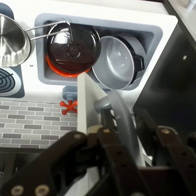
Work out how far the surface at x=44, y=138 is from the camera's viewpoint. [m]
0.48 m
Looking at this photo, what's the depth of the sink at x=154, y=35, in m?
0.41 m
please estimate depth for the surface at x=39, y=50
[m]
0.42 m
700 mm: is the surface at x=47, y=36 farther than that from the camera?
nope
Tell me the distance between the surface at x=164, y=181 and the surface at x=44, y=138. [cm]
43 cm
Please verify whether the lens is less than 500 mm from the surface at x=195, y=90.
yep
